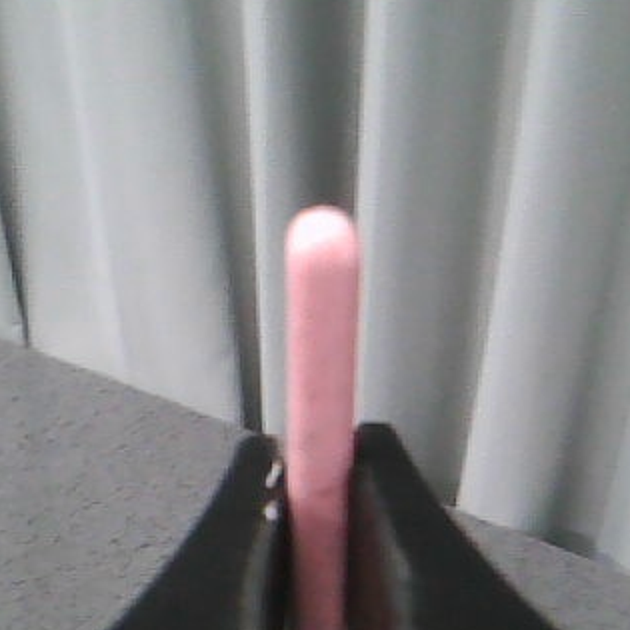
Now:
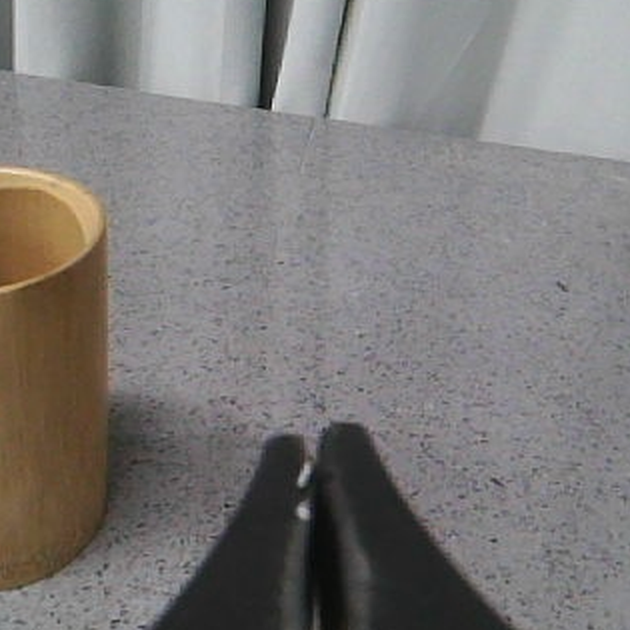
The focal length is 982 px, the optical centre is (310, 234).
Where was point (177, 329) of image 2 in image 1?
out of view
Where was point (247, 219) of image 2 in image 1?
out of view
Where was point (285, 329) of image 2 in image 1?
out of view
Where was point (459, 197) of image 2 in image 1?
out of view
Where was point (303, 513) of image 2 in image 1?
on the gripper
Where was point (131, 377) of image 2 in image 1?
out of view
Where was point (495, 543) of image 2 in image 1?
out of view
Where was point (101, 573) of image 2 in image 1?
out of view
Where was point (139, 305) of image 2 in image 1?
out of view
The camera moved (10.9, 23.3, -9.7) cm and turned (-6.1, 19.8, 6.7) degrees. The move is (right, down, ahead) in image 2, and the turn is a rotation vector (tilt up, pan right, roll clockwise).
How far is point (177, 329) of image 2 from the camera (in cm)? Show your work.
In image 1: out of view, so can't triangulate
Depth by eye ≈ 49.2 cm
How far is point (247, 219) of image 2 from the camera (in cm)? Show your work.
In image 1: out of view, so can't triangulate
Depth by eye ≈ 59.3 cm
